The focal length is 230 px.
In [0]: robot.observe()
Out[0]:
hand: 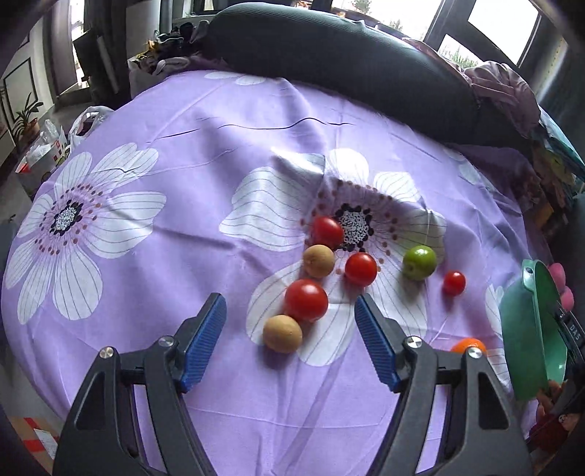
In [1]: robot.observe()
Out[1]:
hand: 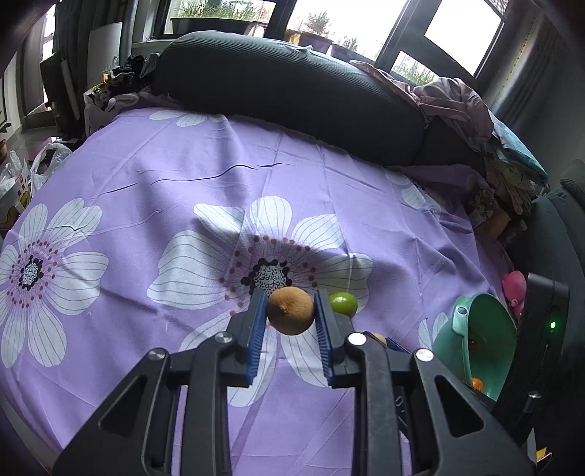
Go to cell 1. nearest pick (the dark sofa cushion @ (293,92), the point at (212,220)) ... the point at (212,220)
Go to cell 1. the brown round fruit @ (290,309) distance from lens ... 0.10 m
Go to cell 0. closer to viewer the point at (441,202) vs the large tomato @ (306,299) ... the large tomato @ (306,299)
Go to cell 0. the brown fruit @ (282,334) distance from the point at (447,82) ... 0.64 m
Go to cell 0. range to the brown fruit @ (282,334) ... 0.13 m
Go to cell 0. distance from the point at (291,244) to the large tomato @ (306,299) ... 0.06 m
